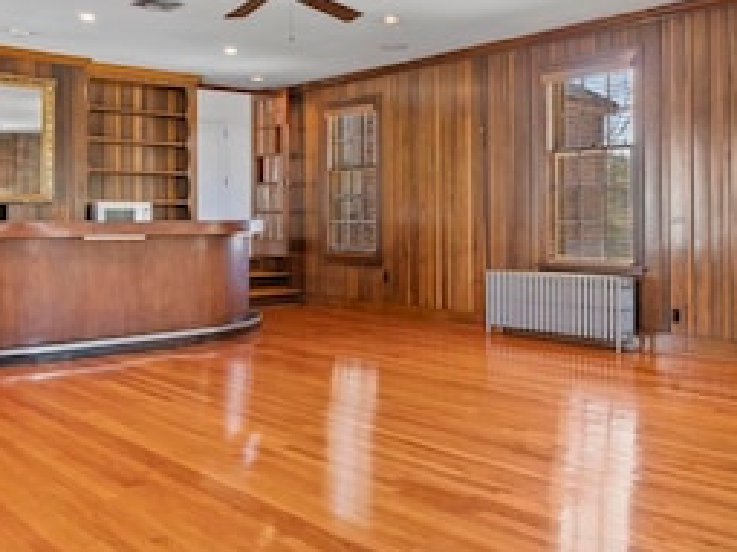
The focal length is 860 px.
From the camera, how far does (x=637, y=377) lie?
19.1 feet

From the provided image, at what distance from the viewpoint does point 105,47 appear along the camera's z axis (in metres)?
8.72

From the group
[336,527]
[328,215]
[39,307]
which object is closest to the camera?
[336,527]

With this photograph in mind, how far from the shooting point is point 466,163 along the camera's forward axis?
28.3ft

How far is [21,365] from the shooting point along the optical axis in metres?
6.44

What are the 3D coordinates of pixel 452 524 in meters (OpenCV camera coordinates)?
(0.31, 0.87, 3.11)

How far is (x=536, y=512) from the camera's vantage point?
10.5 ft

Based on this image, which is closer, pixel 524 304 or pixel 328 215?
pixel 524 304

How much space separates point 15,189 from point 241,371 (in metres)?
4.19

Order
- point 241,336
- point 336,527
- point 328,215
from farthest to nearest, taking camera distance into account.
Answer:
point 328,215, point 241,336, point 336,527

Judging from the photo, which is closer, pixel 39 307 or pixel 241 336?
pixel 39 307

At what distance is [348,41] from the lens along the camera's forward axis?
825 cm

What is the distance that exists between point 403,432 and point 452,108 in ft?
16.7

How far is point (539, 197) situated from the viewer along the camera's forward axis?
25.9 feet

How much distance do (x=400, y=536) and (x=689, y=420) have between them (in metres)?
2.23

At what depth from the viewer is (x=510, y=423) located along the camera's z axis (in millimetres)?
4563

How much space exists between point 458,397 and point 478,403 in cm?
19

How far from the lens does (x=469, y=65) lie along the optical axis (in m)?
8.54

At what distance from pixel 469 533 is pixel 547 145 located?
537cm

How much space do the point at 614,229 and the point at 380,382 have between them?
2802 mm

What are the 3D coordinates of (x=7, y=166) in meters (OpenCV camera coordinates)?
(-3.57, -1.13, 8.89)

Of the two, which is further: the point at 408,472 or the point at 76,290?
the point at 76,290

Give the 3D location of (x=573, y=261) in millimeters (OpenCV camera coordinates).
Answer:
(1880, -144, 7621)
